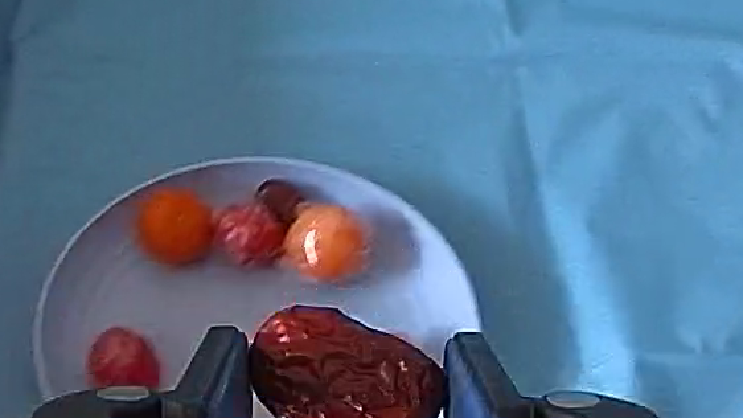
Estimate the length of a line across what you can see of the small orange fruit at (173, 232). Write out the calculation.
Actual span ≈ 3.9 cm
Endpoints: (173, 185), (173, 266)
Span in pixels = 266 - 185 = 81 px
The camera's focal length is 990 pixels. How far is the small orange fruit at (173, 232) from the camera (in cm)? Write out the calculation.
Depth = focal length * actual span / span in pixels = 990 * 3.9 / 81 = 47.7 cm
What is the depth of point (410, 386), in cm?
13.6
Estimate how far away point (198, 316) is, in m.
0.452
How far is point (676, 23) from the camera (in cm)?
62.7
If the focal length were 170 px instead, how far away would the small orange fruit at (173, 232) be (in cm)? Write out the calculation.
Depth = focal length * actual span / span in pixels = 170 * 3.9 / 81 = 8.2 cm
